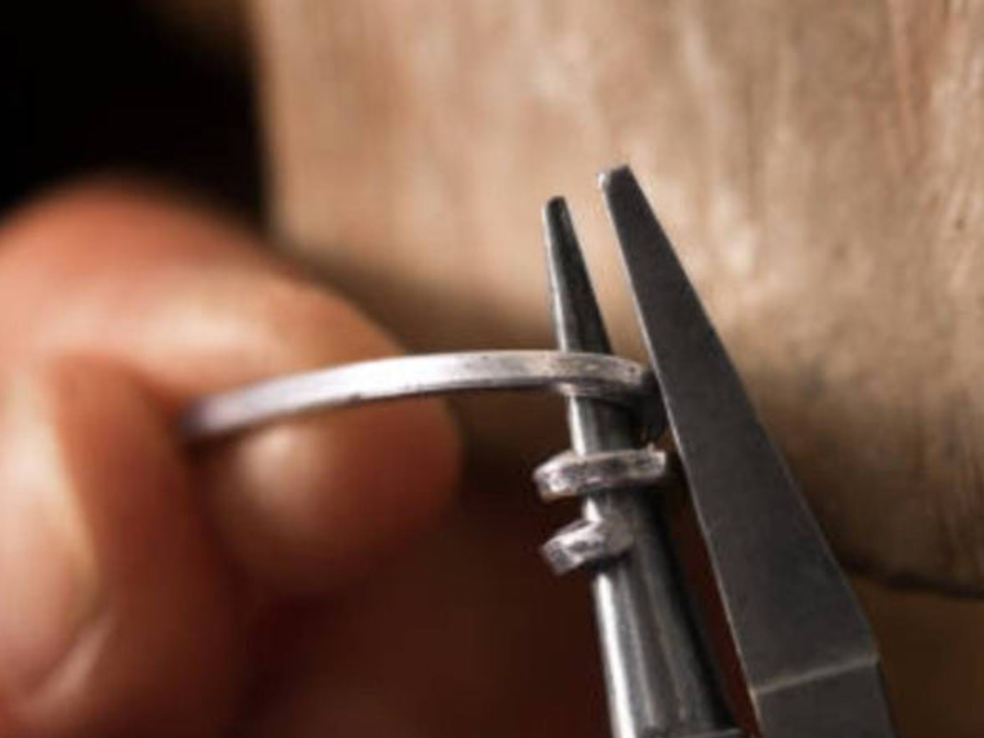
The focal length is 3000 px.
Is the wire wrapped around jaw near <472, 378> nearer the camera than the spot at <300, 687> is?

Yes

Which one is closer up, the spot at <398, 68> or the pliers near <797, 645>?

The pliers near <797, 645>

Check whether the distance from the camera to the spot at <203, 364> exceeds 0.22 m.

No

